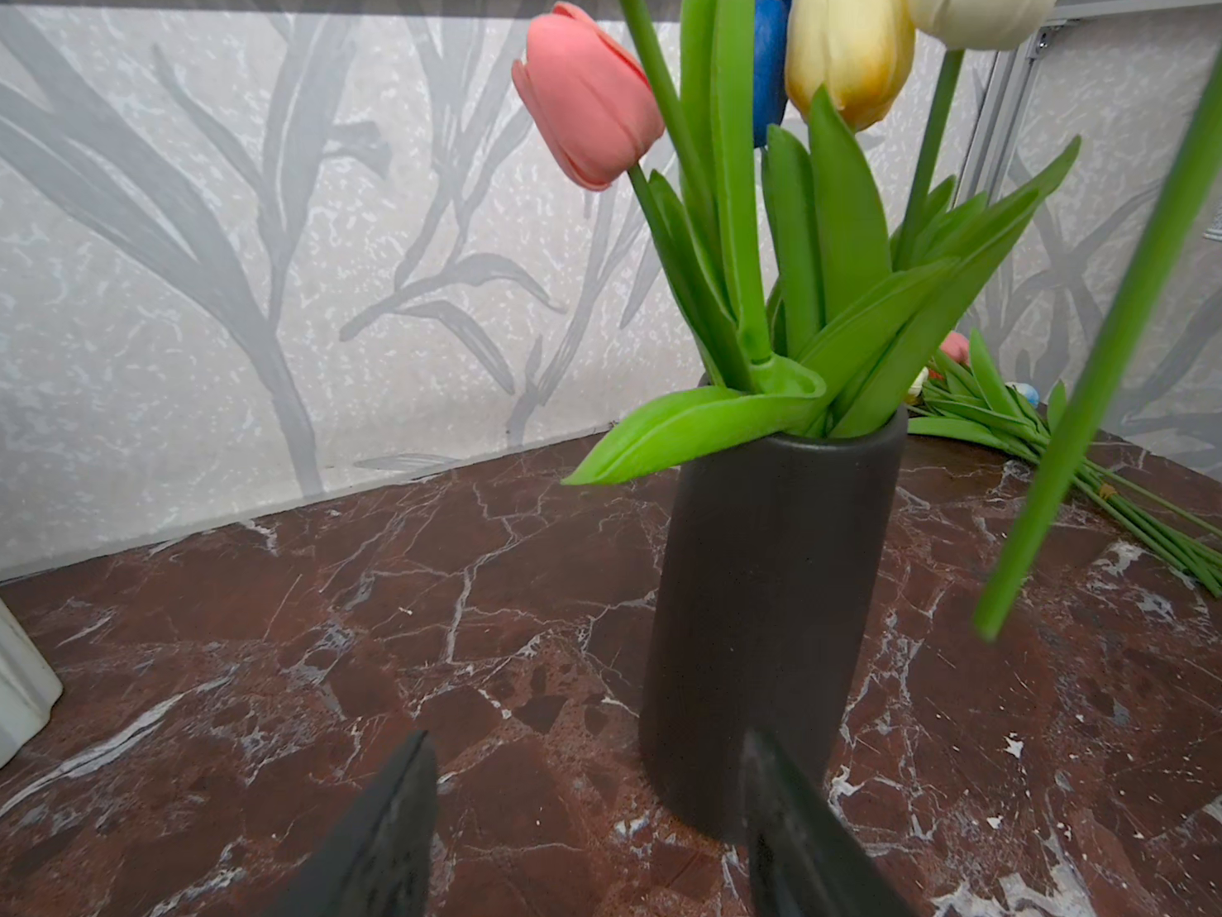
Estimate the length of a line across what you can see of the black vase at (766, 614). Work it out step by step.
Real span ≈ 8.1 cm
Edges: (659, 592), (863, 634)
Apparent span = sqrt((863 - 659)^2 + (634 - 592)^2) = 208 px
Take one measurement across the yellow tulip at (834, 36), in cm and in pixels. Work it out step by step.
Real span ≈ 3.3 cm
Edges: (788, 33), (913, 42)
Apparent span = sqrt((913 - 788)^2 + (42 - 33)^2) = 125 px
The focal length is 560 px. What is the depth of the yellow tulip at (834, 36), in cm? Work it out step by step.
Depth = focal length * real span / apparent span = 560 * 3.3 / 125 = 14.8 cm
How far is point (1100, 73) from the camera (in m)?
0.576
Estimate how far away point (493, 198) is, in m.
0.497
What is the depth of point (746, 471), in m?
0.187
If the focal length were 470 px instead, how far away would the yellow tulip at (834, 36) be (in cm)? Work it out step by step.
Depth = focal length * real span / apparent span = 470 * 3.3 / 125 = 12.4 cm
